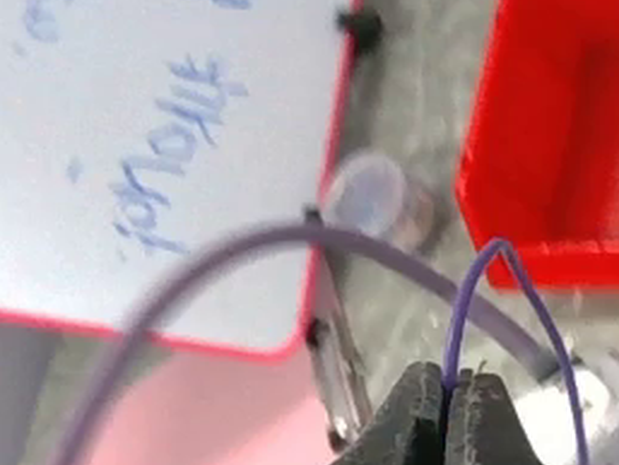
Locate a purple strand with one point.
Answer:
[519,283]

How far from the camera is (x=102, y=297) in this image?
0.675 meters

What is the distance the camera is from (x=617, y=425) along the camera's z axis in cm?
32.7

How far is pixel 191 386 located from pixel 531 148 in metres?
0.326

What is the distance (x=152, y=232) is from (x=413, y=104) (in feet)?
0.639

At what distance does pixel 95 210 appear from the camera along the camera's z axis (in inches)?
27.22

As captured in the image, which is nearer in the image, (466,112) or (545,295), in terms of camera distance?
(545,295)

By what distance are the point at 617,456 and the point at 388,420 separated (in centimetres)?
23.9

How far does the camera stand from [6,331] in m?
0.918

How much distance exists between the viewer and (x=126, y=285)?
2.226 ft

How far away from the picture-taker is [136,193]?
0.698 metres

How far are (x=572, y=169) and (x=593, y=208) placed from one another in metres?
0.032

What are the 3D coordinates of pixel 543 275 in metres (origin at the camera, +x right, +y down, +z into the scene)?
(0.127, 0.023, 0.555)

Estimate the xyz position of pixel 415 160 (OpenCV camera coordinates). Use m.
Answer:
(0.073, -0.049, 0.707)

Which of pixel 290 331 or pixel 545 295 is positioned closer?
pixel 545 295

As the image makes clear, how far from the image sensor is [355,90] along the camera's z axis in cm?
78.0

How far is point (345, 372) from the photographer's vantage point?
66.8 centimetres
